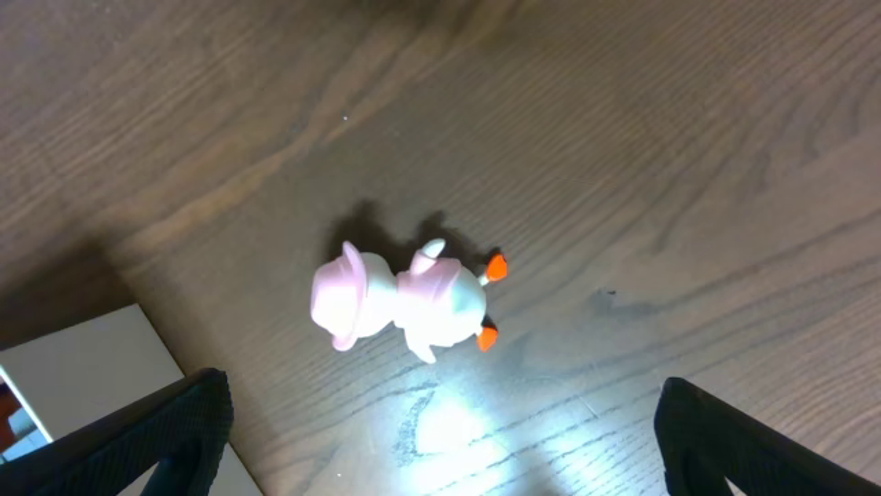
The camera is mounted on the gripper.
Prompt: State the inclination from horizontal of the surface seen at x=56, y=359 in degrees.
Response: 89

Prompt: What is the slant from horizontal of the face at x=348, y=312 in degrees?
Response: 11

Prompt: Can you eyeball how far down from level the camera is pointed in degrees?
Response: 83

